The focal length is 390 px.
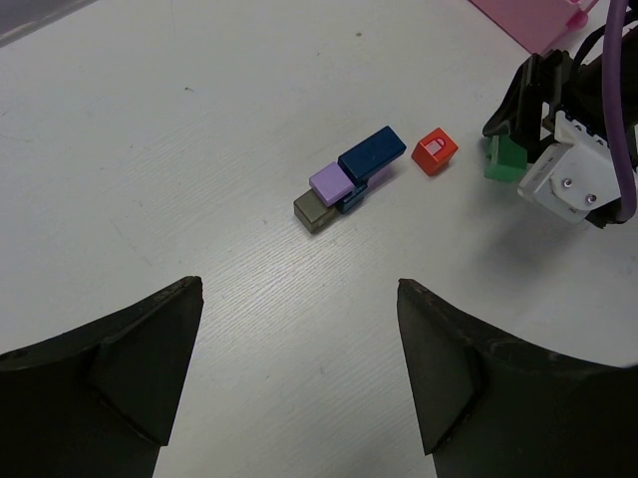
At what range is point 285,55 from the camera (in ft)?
1.460

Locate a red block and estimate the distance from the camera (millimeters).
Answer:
[436, 151], 383 millimeters

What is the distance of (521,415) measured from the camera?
0.201 feet

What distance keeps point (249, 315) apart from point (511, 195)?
0.960 feet

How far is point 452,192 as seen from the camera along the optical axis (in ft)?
1.322

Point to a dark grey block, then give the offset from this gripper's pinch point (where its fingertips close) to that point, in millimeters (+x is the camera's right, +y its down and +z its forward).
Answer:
(314, 211), offset (8, -46, 214)

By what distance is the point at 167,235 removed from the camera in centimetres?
38.6

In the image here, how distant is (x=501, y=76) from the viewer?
17.40 inches

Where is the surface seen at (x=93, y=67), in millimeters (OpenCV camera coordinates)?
(-246, -198, 437)

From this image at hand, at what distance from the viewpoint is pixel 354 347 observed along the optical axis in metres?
0.360

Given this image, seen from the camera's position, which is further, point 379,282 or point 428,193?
point 428,193

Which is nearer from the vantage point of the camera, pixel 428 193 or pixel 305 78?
pixel 428 193

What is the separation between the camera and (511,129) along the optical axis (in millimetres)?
305

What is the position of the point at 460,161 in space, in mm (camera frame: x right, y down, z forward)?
(157, -86, 413)

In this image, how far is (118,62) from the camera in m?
0.439

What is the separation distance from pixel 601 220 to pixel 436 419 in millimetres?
228

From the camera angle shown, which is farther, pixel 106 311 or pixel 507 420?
pixel 106 311

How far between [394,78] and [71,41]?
0.373 metres

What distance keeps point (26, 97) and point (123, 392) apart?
47.4cm
